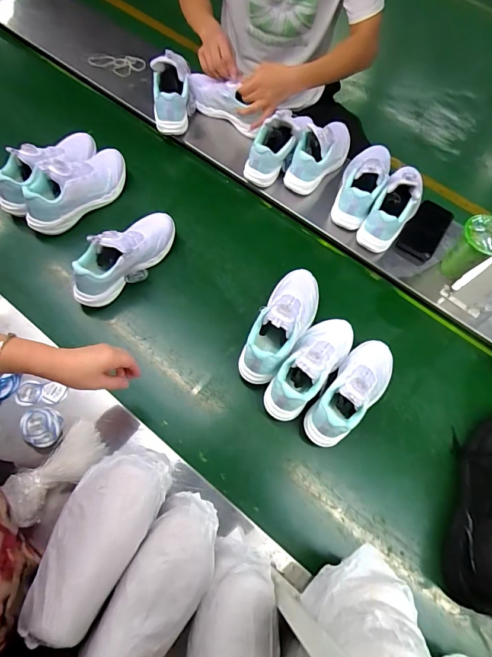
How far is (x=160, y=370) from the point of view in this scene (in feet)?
2.44

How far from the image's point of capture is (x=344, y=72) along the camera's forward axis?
92.9 cm

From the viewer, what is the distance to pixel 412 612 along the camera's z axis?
465 mm

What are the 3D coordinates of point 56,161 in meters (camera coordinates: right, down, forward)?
(-0.402, -0.354, 0.792)

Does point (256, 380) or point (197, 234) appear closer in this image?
point (256, 380)

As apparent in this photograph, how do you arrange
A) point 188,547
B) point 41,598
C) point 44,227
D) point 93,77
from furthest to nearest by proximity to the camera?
1. point 93,77
2. point 44,227
3. point 188,547
4. point 41,598

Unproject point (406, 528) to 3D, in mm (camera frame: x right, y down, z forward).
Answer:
(276, 344, 676)

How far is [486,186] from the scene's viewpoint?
2.20 meters

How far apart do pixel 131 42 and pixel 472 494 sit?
1.39m

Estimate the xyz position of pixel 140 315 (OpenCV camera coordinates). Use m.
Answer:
(-0.219, -0.027, 0.790)

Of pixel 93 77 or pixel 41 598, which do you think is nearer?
pixel 41 598

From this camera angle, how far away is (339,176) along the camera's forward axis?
96.8cm

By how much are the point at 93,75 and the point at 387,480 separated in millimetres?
1244

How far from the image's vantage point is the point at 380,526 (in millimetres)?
674

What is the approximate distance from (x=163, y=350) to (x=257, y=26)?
0.90 m

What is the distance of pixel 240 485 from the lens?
26.40 inches

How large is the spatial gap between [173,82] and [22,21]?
0.57 metres

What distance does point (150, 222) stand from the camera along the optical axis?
800mm

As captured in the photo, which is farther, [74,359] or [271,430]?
[271,430]

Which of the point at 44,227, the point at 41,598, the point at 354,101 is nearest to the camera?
the point at 41,598

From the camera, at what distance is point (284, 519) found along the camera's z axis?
2.147 feet

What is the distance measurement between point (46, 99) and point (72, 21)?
259 mm

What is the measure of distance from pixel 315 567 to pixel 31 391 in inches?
22.15
